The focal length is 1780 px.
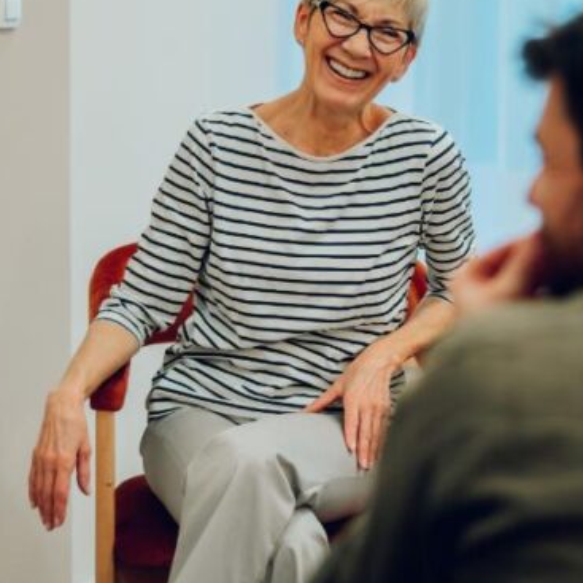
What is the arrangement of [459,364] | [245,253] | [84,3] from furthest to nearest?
[84,3] → [245,253] → [459,364]

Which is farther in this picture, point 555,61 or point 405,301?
point 405,301

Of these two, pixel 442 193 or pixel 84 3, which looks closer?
pixel 442 193

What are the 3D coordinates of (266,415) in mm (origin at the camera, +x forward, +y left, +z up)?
(2688, 38, -187)

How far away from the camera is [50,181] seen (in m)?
3.10

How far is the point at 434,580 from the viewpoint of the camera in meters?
1.12

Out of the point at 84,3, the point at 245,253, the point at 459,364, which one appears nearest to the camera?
the point at 459,364

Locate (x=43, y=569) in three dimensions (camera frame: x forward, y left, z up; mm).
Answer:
(3268, 451, -507)

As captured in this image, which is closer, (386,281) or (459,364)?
(459,364)

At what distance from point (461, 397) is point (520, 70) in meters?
0.39

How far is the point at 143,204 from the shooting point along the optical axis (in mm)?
3792

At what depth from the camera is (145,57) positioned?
374cm

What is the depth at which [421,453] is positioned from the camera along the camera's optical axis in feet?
3.52

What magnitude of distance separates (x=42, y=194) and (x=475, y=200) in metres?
1.29

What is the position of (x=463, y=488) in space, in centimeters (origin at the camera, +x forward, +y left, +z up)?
(104, -10, -12)

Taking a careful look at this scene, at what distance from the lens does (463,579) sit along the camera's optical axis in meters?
1.06

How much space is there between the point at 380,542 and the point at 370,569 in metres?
0.03

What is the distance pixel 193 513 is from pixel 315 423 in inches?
10.1

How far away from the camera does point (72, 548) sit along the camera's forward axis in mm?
3474

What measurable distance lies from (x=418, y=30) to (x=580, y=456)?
181cm

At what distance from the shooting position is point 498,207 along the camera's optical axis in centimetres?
405

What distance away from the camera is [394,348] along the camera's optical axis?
266 centimetres

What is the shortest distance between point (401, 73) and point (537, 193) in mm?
1512
